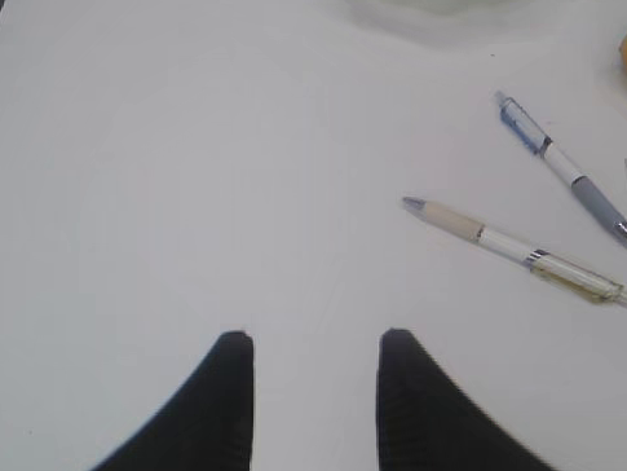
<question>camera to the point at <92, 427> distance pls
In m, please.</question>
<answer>0.360 m.</answer>
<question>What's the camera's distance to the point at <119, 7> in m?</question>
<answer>0.561 m.</answer>
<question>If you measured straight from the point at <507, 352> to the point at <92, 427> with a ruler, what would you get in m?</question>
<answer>0.237 m.</answer>
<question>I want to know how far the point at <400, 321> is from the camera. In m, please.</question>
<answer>0.384 m.</answer>
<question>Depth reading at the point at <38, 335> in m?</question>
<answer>0.394 m.</answer>
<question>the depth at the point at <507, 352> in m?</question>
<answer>0.370 m.</answer>
